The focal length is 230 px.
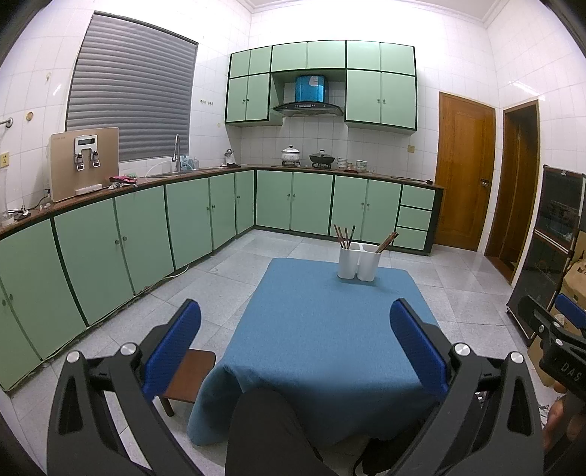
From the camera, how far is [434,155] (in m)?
2.377

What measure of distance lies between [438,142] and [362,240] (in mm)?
1638

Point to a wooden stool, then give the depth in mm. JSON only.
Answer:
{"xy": [189, 375], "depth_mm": 646}

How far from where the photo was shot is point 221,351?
105.4 cm

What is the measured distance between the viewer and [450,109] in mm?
2083

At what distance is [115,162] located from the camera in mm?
1182

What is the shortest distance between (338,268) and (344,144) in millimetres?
2311

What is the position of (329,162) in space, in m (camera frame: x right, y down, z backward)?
(0.431, -0.893, -2.607)

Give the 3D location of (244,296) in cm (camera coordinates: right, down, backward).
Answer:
(-33.7, 41.1, -155.1)

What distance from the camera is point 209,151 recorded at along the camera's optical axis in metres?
2.564

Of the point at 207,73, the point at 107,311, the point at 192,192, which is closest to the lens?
the point at 107,311

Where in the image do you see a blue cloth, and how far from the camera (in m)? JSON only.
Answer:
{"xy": [324, 341], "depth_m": 0.533}

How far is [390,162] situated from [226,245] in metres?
2.218

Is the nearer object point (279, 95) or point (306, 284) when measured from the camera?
point (306, 284)

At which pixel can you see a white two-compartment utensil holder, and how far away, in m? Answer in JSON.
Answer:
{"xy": [362, 263], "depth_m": 0.804}

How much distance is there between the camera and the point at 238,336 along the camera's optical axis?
21.13 inches

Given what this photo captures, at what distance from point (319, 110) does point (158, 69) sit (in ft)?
5.994

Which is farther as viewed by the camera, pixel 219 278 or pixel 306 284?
pixel 219 278

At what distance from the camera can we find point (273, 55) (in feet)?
7.175

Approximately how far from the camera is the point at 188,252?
1803 mm
